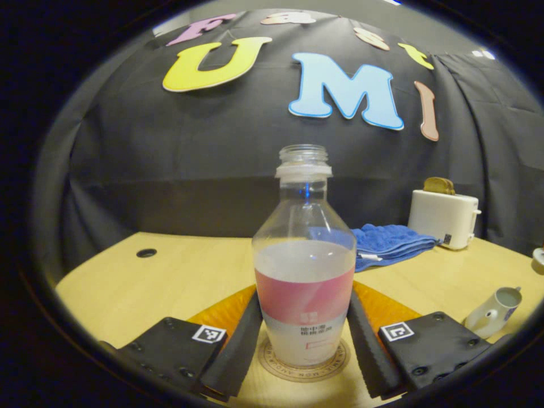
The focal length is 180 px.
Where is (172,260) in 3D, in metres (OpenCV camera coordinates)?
(-0.237, 0.144, 0.359)

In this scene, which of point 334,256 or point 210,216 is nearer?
point 334,256

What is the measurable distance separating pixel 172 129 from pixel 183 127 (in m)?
0.04

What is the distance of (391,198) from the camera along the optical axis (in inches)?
19.06

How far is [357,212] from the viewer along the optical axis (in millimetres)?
485

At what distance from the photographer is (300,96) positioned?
423 mm

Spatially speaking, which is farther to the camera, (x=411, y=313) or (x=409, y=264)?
(x=409, y=264)

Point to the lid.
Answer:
(543, 258)

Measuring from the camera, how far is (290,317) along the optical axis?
0.290 feet

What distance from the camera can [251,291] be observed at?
0.409ft

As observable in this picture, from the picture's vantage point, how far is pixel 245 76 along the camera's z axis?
0.41m

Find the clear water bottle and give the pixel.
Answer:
(304, 272)

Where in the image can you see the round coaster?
[305, 368]

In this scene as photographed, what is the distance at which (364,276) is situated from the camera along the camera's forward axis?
0.908 ft

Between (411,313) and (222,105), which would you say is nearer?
(411,313)

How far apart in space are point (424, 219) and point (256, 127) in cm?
58.7

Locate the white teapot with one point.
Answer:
(494, 311)

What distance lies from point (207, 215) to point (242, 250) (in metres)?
0.14

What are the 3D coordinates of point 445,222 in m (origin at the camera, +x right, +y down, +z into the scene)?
(0.482, 0.057, 0.332)

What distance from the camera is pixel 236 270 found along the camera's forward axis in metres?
0.34

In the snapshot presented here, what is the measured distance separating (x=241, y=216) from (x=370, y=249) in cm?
33.6
